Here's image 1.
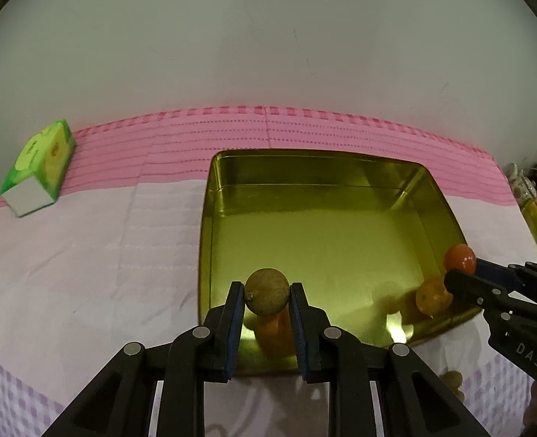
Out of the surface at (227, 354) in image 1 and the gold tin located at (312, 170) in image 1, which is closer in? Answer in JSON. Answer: {"estimate": "surface at (227, 354) in image 1"}
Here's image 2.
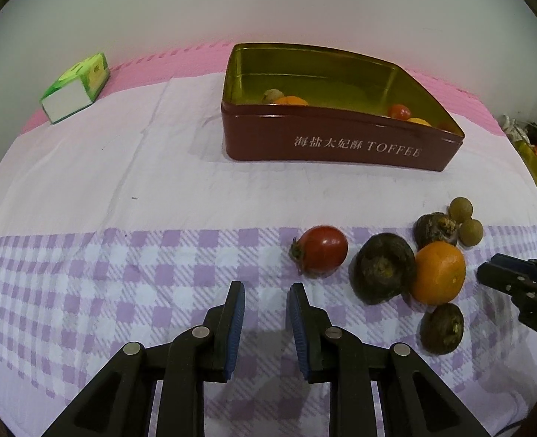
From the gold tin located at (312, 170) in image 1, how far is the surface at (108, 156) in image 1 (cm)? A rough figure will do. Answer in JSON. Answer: {"estimate_cm": 28}
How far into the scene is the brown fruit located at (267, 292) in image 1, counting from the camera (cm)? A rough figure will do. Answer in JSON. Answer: {"estimate_cm": 11}
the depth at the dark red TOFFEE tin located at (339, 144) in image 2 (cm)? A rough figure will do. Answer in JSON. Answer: {"estimate_cm": 17}
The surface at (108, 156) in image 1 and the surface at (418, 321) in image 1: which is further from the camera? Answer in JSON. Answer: {"estimate": "surface at (108, 156) in image 1"}
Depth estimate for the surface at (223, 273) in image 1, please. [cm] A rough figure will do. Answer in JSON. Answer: {"estimate_cm": 18}
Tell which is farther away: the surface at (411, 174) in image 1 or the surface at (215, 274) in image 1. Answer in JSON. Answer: {"estimate": "surface at (411, 174) in image 1"}
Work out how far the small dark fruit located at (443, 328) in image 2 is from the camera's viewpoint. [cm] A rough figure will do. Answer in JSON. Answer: {"estimate_cm": 10}
